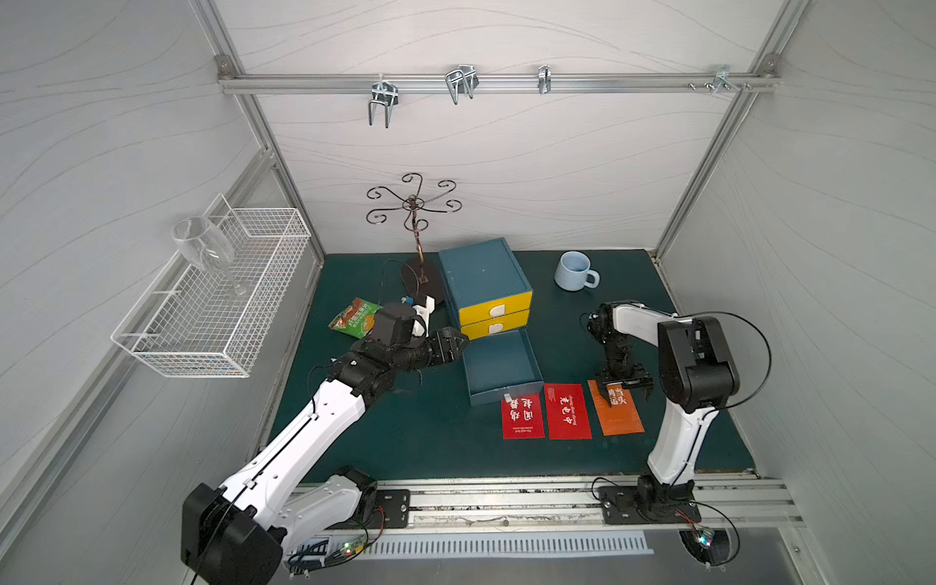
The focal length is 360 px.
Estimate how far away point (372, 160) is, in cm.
100.3
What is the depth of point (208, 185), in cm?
73.8
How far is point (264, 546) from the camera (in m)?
0.40
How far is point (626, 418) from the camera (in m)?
0.88
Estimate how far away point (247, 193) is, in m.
0.82
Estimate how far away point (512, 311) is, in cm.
87.9
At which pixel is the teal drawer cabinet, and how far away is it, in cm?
(488, 291), 85.1 cm
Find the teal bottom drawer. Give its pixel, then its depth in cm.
(497, 367), 95.8 cm
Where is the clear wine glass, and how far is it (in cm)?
(213, 250), 62.9 cm
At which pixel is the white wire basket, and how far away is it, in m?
(221, 319), 0.682 m
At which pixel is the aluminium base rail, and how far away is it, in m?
(440, 508), 0.762 m
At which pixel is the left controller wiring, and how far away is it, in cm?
(303, 556), 69.8 cm
